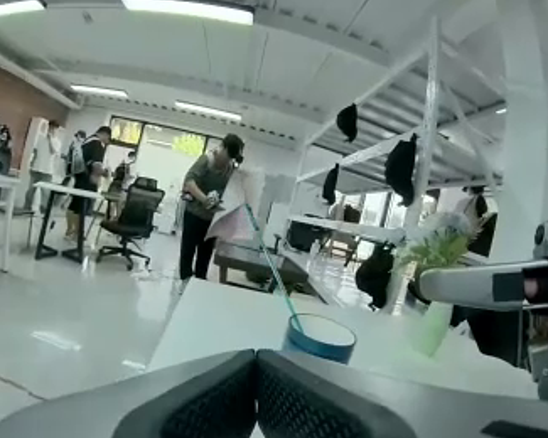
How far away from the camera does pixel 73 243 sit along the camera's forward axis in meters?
2.98

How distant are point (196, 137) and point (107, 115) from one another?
2154 mm

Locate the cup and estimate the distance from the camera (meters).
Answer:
(321, 337), 0.270 meters

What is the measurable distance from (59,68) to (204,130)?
3.23m

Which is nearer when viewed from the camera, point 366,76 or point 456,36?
point 456,36

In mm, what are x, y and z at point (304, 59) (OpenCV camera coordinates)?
(424, -2114, 3107)

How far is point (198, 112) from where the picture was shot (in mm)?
4826

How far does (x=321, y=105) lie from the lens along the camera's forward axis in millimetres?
4324

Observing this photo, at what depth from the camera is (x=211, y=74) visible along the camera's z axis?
156.33 inches

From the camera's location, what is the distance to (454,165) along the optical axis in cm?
128.2

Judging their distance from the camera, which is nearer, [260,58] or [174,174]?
[260,58]

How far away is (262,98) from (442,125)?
341.6 cm

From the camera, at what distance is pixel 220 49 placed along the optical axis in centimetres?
319.7

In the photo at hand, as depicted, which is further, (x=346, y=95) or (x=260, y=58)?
(x=346, y=95)

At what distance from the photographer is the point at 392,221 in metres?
4.54

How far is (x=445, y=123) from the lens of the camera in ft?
5.39

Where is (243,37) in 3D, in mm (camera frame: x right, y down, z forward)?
(-351, -2306, 2864)

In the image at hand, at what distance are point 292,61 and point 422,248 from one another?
349.5 cm
